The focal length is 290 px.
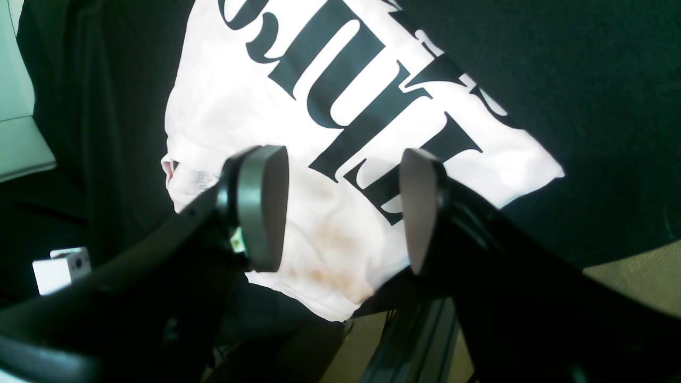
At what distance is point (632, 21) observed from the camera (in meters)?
0.133

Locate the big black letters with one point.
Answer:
[325,97]

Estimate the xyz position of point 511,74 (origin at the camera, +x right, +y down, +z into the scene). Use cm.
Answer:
(9.4, -6.5, 16.1)

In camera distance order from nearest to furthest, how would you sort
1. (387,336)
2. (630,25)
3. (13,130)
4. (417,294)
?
(630,25)
(417,294)
(387,336)
(13,130)

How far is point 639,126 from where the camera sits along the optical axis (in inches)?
5.64

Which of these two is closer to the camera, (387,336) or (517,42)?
(517,42)

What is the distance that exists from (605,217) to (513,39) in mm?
111

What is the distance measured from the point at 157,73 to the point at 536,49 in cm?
33.1

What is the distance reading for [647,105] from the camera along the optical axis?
139mm

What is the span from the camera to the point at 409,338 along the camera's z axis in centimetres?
30.6

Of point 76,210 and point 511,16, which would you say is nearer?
point 511,16

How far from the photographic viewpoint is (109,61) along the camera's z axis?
33.1 cm

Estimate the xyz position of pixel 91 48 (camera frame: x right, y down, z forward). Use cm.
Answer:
(-29.3, -16.8, 33.8)

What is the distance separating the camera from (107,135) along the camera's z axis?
0.382 m

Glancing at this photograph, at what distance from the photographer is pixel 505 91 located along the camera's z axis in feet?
0.538

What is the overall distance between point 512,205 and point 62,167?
25.44 inches

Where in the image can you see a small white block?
[61, 260]

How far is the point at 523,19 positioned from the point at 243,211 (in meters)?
0.170

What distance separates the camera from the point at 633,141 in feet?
0.479
